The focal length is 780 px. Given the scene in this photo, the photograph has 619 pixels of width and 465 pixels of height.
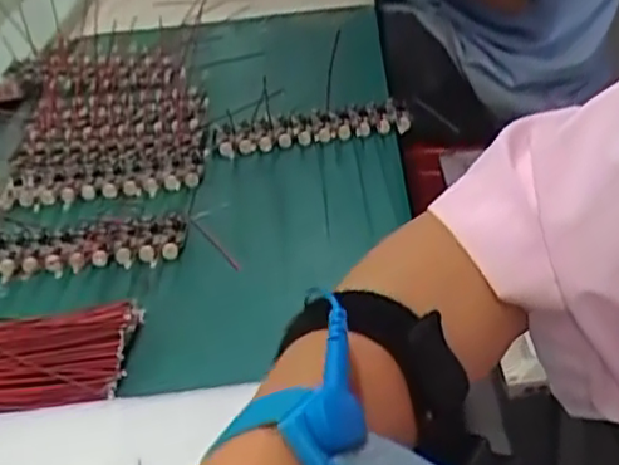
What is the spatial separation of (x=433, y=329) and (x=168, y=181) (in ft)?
1.25

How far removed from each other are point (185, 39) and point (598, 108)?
1.848 ft

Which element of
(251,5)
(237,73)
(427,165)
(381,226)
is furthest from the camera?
(427,165)

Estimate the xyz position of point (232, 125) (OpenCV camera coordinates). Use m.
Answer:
(-0.064, -0.089, 0.651)

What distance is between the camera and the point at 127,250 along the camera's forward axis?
52.5 cm

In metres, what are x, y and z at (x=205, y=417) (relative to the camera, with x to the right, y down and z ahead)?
(-0.052, 0.092, 0.385)

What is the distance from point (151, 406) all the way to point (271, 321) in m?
0.11

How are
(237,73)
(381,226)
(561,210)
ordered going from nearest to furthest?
(561,210) < (381,226) < (237,73)

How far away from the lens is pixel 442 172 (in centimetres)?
110.4

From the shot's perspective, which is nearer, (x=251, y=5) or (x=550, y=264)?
(x=550, y=264)

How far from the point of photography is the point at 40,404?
411 mm

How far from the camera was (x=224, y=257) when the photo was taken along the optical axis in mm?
503

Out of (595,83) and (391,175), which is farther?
(595,83)

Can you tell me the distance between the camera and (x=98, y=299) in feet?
1.68

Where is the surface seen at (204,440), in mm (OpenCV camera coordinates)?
(-51, 101, 379)

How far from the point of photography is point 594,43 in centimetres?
107.6

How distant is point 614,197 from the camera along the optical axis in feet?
0.84

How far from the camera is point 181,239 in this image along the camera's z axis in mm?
530

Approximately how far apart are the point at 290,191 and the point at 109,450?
0.25 m

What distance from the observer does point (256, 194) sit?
56.7 centimetres

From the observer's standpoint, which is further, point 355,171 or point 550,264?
point 355,171

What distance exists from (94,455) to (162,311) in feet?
0.35

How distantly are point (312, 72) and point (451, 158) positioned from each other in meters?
0.33
